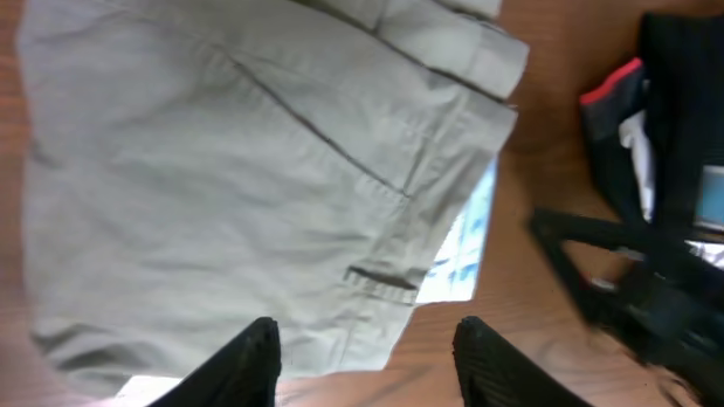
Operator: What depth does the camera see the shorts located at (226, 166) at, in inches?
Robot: 8.9
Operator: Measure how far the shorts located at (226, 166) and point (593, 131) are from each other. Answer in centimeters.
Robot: 33.1
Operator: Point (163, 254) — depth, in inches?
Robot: 8.5
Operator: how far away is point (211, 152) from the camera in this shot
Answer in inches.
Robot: 8.7
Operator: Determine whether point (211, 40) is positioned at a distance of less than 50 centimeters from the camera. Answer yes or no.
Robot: yes
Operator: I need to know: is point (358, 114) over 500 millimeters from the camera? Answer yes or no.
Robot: no
